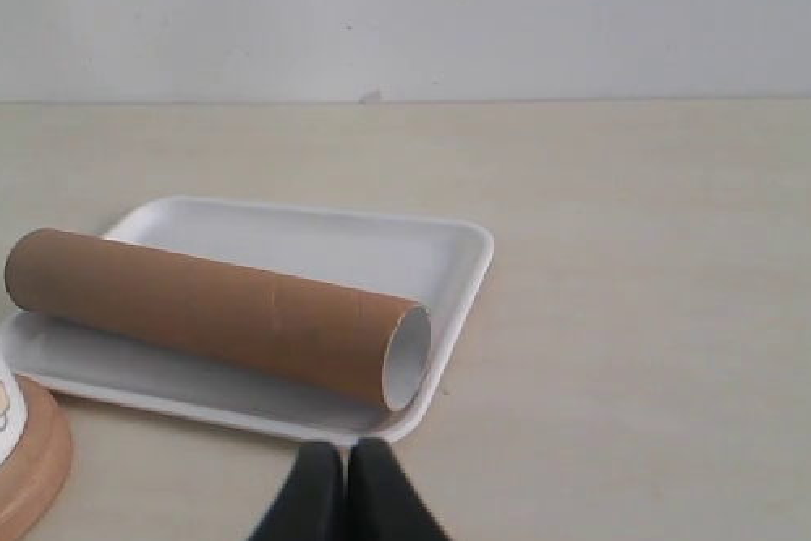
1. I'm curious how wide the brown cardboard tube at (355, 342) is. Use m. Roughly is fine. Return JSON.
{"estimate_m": 0.05}
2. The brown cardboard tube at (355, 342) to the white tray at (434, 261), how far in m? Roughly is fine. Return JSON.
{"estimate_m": 0.15}
